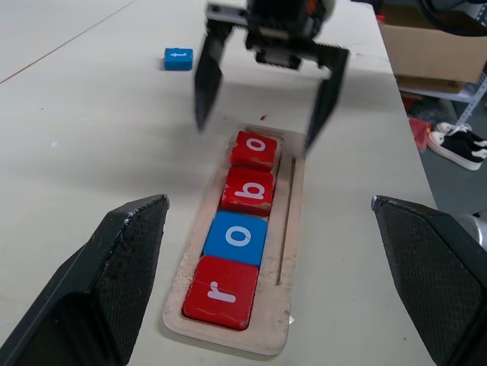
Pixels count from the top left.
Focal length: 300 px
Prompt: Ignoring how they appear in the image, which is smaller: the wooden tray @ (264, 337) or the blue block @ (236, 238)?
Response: The blue block

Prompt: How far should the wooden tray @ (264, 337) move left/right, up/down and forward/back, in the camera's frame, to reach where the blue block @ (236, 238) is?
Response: Left: 13 mm; up: 38 mm; forward: 26 mm

